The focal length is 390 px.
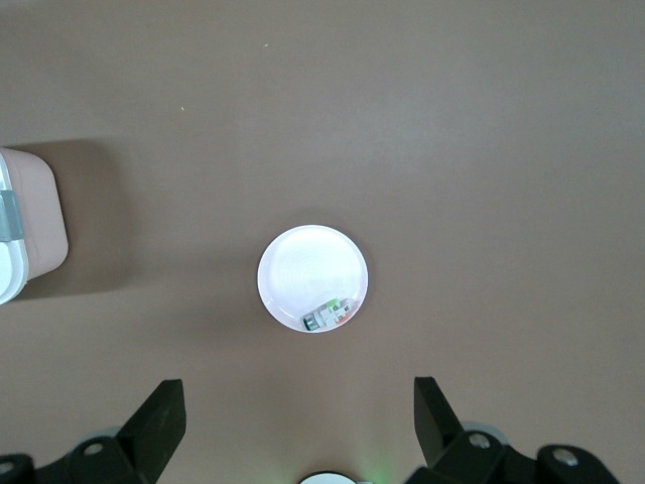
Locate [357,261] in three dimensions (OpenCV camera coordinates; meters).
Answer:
(0.055, 0.030, 0.655)

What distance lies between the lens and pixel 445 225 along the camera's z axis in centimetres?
65.3

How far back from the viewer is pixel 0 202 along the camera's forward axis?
19.46 inches

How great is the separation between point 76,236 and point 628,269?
94.6 cm

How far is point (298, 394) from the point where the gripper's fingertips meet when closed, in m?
0.577

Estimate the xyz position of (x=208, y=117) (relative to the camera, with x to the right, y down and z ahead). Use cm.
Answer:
(-18.9, -20.4, 63.0)

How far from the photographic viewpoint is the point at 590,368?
0.689 metres

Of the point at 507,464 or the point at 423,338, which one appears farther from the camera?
the point at 423,338

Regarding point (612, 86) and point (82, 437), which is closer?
point (612, 86)

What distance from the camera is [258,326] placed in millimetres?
681

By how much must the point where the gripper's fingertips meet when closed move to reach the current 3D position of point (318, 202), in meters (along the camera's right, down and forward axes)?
(0.001, -0.129, 0.486)

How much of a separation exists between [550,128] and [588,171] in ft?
0.318

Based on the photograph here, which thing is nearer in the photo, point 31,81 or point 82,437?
point 31,81

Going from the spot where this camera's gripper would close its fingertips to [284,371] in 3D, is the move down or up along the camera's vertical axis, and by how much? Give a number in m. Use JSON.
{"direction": "down", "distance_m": 0.168}

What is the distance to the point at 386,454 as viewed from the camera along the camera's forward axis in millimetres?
717

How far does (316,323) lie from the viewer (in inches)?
25.90

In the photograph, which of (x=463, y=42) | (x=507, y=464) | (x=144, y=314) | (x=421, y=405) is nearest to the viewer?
(x=507, y=464)

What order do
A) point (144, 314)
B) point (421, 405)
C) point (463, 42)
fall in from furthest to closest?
1. point (144, 314)
2. point (463, 42)
3. point (421, 405)

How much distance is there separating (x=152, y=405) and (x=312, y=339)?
1.873 ft

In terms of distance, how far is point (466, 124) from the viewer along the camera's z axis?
2.062 feet

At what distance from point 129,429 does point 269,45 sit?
620 mm

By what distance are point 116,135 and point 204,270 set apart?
26.3 cm

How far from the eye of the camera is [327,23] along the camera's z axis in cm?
60.7

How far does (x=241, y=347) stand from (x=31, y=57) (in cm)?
58.1

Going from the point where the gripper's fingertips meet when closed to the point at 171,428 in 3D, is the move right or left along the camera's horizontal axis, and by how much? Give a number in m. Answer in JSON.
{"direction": "left", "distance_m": 0.044}

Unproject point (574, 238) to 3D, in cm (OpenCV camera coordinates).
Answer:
(42.4, -0.9, 65.5)

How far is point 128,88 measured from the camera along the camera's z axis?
624mm
